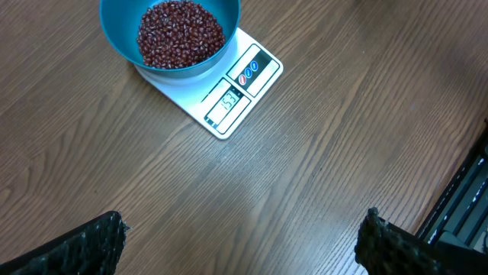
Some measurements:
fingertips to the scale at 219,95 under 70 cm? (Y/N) Y
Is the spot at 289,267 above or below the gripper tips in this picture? below
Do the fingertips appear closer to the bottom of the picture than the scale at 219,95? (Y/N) Y
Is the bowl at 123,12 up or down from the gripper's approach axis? up
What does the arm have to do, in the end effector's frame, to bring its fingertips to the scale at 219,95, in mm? left 37, then down 31, then forward 284
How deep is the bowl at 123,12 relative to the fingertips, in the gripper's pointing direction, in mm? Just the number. 292
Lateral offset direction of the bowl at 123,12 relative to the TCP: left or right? left
